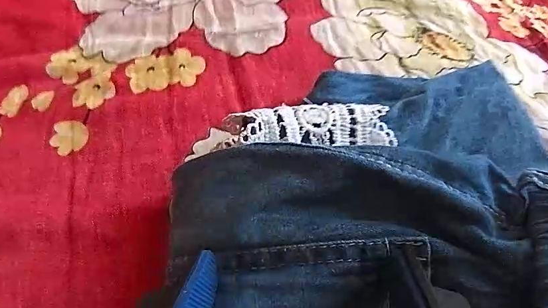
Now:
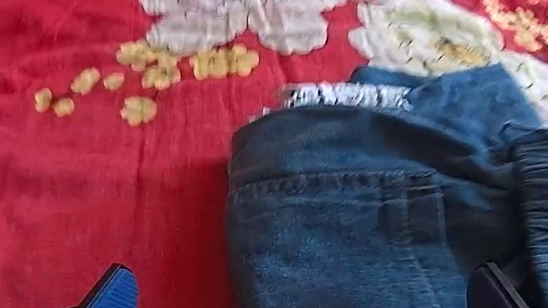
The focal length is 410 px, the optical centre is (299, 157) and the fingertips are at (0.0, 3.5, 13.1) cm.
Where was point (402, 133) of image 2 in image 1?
[385, 189]
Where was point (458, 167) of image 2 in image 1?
[459, 237]
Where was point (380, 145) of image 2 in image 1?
[357, 203]
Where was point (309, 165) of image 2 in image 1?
[271, 234]
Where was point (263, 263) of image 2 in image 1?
out of view
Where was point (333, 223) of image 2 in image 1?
[306, 307]
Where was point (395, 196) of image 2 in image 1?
[381, 270]
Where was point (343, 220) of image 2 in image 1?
[319, 303]
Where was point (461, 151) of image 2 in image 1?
[463, 218]
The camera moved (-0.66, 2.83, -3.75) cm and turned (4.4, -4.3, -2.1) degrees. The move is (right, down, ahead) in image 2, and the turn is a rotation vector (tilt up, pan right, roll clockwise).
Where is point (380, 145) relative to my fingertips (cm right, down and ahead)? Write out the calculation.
Same point in image 1: (357, 203)
Lens distortion: small
Without the rotation = (357, 203) rotated by (-4.4, 4.3, 2.1) degrees = (387, 239)
Shift in y = 239 - 145 = 94 px
Pixels from centre = 239 - 157 = 82 px
Depth = (focal length * move down - pixels from centre * move ahead) / shift = (410 * 2.83 - 82 * (-3.75)) / 94 = (1160.3 - (-307.5)) / 94 = 1467.8 / 94 = 15.6 cm
Right of the camera = (x - centre x) * depth / focal length = (380 - 299) * 15.6 / 410 = 3.1 cm
Down from the camera = (y - centre y) * depth / focal length = (145 - 157) * 15.6 / 410 = -0.5 cm
From the fingertips = (right, down, depth) - fingertips = (3.1, -0.5, 15.6) - (0.0, 3.5, 13.1) = (3.1, -4.0, 2.5) cm
Between the fingers? no
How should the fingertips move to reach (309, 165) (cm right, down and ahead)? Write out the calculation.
Same point in image 1: (271, 234)
Lens distortion: small
Without the rotation = (271, 234) rotated by (-4.4, 4.3, 2.1) degrees = (298, 266)
Shift in y = 266 - 165 = 101 px
Pixels from centre = 266 - 157 = 109 px
Depth = (focal length * move down - pixels from centre * move ahead) / shift = (410 * 2.83 - 109 * (-3.75)) / 101 = (1160.3 - (-408.75)) / 101 = 1569.05 / 101 = 15.5 cm
Right of the camera = (x - centre x) * depth / focal length = (309 - 299) * 15.5 / 410 = 0.4 cm
Down from the camera = (y - centre y) * depth / focal length = (165 - 157) * 15.5 / 410 = 0.3 cm
From the fingertips = (right, down, depth) - fingertips = (0.4, 0.3, 15.5) - (0.0, 3.5, 13.1) = (0.4, -3.2, 2.4) cm
Between the fingers? no
